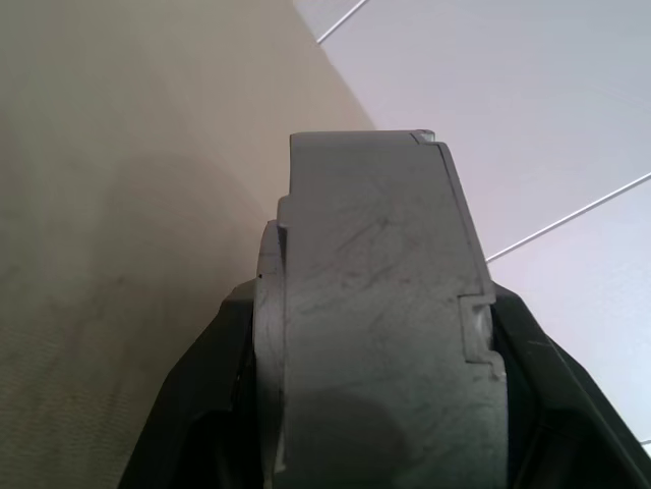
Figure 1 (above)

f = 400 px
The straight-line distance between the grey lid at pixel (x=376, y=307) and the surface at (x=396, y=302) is 3 mm.
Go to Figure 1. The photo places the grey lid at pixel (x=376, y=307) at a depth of 64 mm.
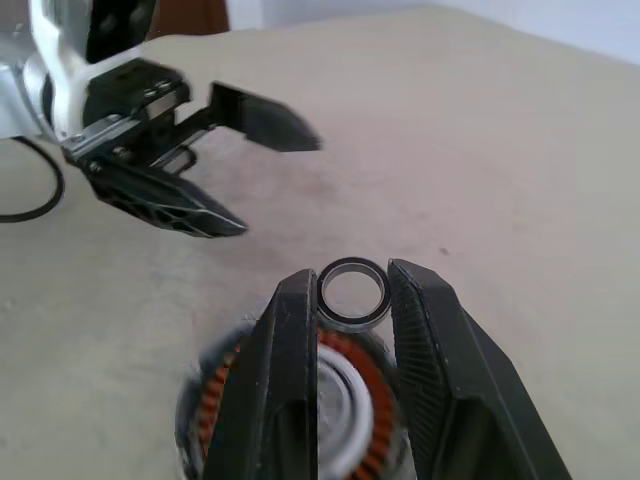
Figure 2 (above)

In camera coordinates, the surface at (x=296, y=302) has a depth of 79 mm.
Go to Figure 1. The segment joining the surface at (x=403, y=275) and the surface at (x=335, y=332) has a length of 15 mm.
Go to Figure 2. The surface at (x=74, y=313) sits 216 mm from the camera.
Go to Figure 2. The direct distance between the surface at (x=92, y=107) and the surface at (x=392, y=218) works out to 184 mm.
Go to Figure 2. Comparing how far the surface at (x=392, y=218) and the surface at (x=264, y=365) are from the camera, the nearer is the surface at (x=264, y=365).
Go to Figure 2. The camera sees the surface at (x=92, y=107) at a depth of 185 mm.
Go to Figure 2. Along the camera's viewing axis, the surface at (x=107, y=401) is 180 mm out.
